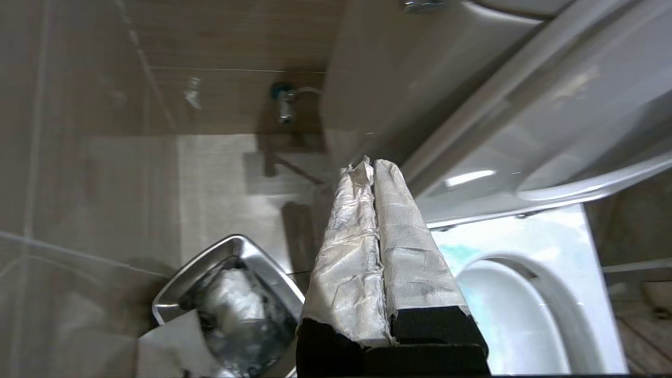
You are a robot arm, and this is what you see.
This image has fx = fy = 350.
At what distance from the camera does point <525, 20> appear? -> 0.20 m
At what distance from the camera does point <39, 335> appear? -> 0.24 m
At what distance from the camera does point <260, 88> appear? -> 0.72 m
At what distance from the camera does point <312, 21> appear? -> 0.55 m
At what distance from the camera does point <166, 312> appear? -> 0.48 m
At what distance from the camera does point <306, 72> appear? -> 0.68 m
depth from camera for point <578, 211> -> 0.54 m
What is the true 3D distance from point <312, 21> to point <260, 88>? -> 0.21 m
